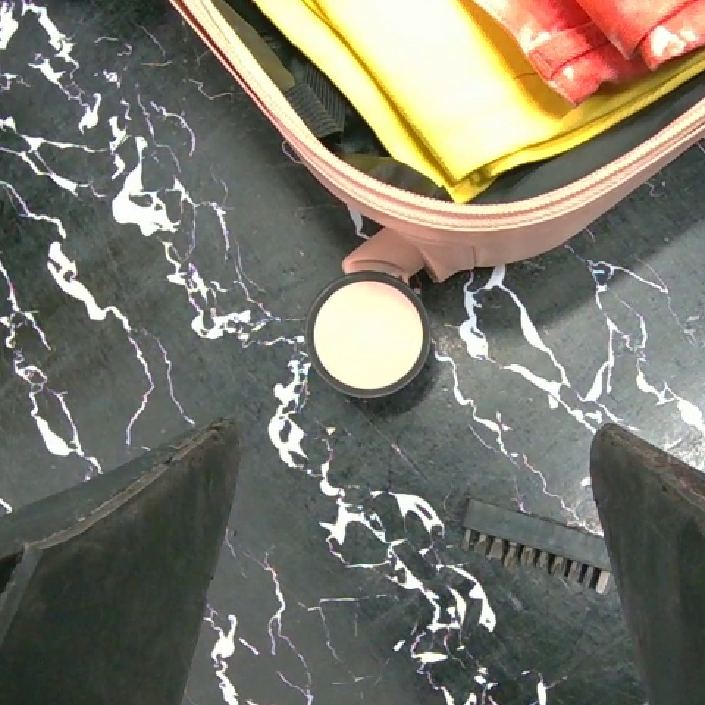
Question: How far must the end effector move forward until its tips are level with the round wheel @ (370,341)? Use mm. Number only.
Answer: 97

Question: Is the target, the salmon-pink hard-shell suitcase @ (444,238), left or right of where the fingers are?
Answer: right

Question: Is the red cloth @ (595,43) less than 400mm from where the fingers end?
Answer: yes

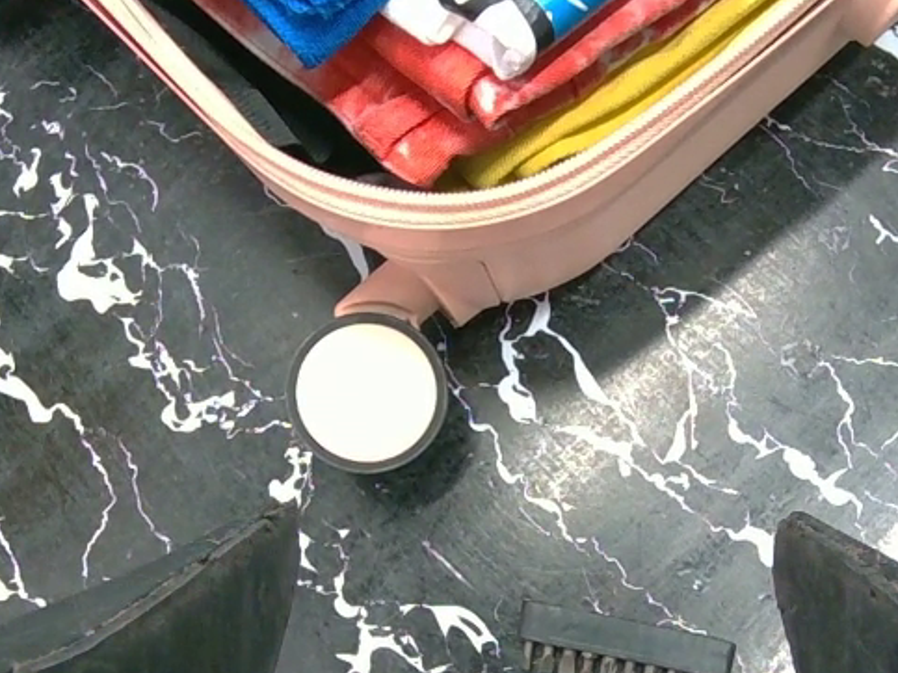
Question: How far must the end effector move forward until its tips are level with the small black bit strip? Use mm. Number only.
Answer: 42

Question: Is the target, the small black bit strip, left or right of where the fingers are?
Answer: right

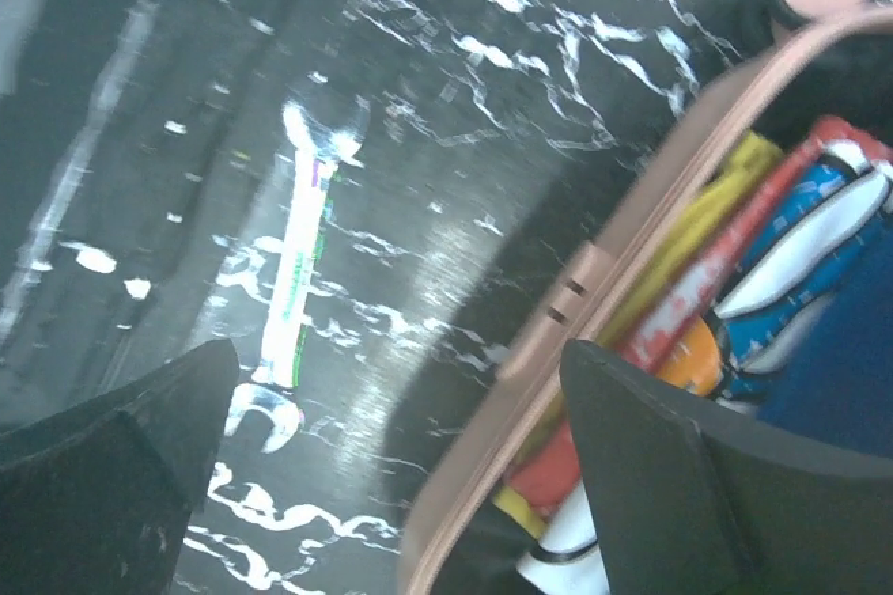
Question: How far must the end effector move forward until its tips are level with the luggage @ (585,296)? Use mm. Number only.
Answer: 88

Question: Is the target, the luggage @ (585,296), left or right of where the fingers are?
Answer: right

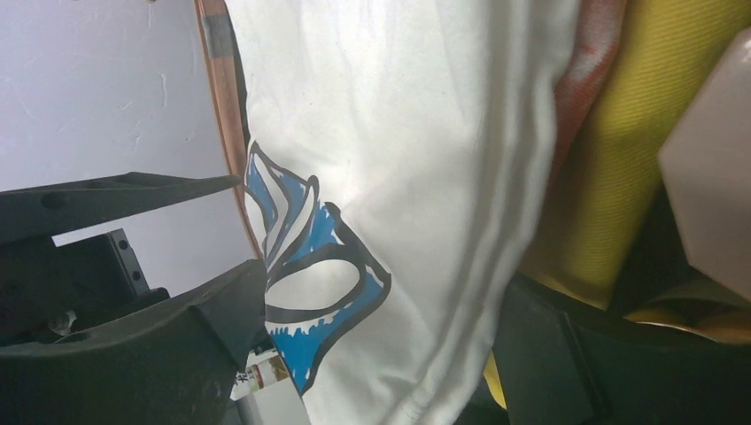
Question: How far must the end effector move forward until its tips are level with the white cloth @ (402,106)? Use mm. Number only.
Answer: 19

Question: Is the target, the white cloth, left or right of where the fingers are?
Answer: right

